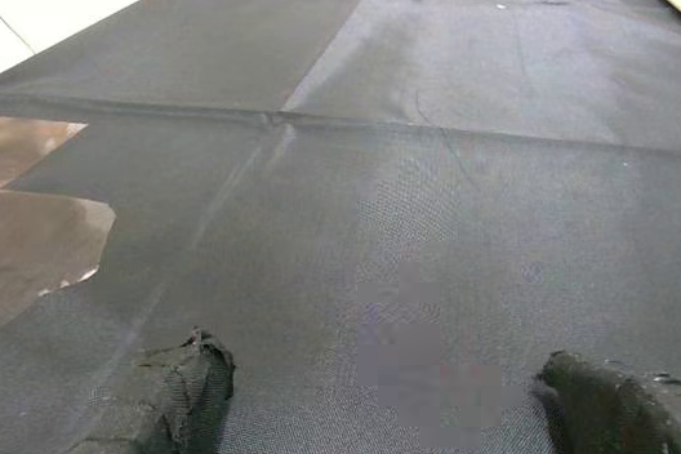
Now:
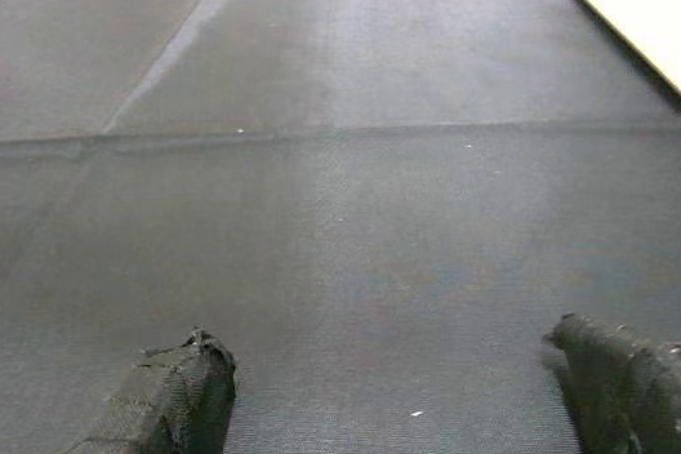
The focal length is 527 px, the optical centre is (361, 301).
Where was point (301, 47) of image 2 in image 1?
[448, 62]
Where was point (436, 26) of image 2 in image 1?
[575, 60]
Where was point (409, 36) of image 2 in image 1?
[550, 65]
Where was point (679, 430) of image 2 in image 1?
on the gripper
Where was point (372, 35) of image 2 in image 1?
[514, 60]
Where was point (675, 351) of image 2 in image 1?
on the gripper
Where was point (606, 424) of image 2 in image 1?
on the gripper
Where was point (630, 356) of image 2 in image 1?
on the gripper
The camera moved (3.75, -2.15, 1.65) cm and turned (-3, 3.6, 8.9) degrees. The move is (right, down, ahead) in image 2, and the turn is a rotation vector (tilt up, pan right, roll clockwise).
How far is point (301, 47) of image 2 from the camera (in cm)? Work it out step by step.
In image 1: (448, 62)
Lens distortion: small
Without the rotation = (448, 62) rotated by (3, -3.6, -8.9) degrees = (375, 21)
Parallax in x = 375 - 301 = 74 px
Pixels from centre = 375 - 361 = 14 px
Depth = (focal length * move right - pixels from centre * move ahead) / parallax = (527 * 3.75 - 14 * 1.65) / 74 = (1976.25 - 23.1) / 74 = 1953.15 / 74 = 26.4 cm
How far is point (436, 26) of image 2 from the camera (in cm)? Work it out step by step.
In image 1: (575, 60)
Lens distortion: small
Without the rotation = (575, 60) rotated by (3, -3.6, -8.9) degrees = (501, 3)
Parallax in x = 501 - 436 = 65 px
Pixels from centre = 501 - 361 = 140 px
Depth = (focal length * move right - pixels from centre * move ahead) / parallax = (527 * 3.75 - 140 * 1.65) / 65 = (1976.25 - 231) / 65 = 1745.25 / 65 = 26.9 cm
